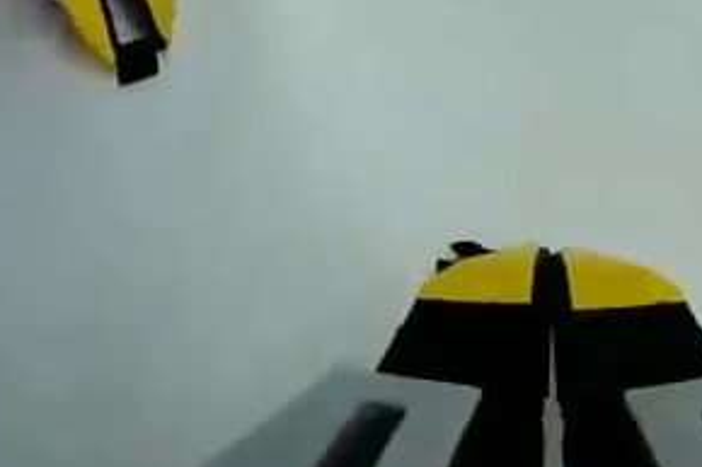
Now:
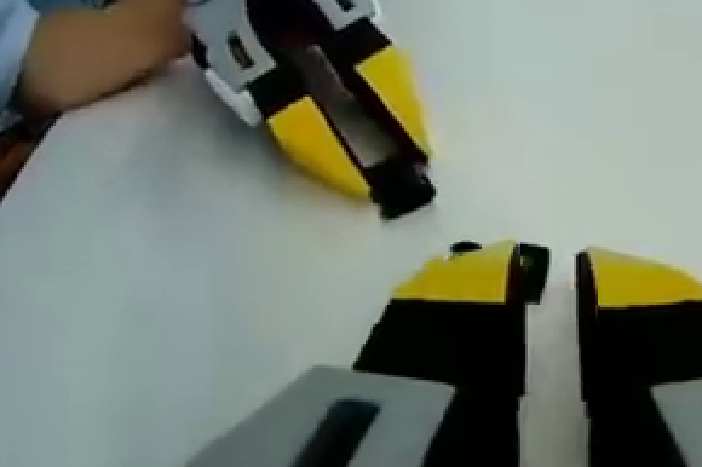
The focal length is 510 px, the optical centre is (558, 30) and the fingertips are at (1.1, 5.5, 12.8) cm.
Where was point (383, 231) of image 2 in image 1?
[121, 95]
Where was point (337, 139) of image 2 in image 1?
[105, 17]
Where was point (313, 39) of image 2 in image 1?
out of view
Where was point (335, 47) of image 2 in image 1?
out of view
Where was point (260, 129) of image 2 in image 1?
[58, 4]
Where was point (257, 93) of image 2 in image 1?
out of view
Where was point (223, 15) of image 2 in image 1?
out of view
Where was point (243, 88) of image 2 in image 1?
out of view
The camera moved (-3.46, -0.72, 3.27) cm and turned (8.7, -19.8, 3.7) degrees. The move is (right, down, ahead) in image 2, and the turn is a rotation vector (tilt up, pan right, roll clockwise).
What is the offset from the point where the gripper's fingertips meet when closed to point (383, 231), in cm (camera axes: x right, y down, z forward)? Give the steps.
Match in image 1: (121, 95)
Lens distortion: noticeable, but triangulation still works here
Corrected for the turn = (121, 95) rotated by (-8.7, 19.8, -3.7) degrees = (362, 175)
Parallax in y = 175 - 231 = -56 px
Pixels from centre = 175 - 30 = 145 px
Depth = (focal length * move down - pixels from centre * move ahead) / parallax = (510 * (-0.72) - 145 * 3.27) / (-56) = (-367.2 - 474.15) / (-56) = -841.35 / (-56) = 15.0 cm
Right of the camera ~ -5.7 cm
Down from the camera ~ 6.6 cm
From the fingertips = (right, down, depth) - fingertips = (-5.7, 6.6, 15.0) - (1.1, 5.5, 12.8) = (-6.8, 1.1, 2.2) cm
Between the fingers? no
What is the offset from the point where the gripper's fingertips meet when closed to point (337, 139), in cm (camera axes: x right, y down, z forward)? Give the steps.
Match in image 1: (105, 17)
Lens distortion: too large to triangulate
Depth ~ 18.0 cm
Right of the camera ~ -8.5 cm
Down from the camera ~ 4.2 cm
From the fingertips = (right, down, depth) - fingertips = (-8.5, 4.2, 18.0) - (1.1, 5.5, 12.8) = (-9.6, -1.3, 5.2) cm
Between the fingers? no
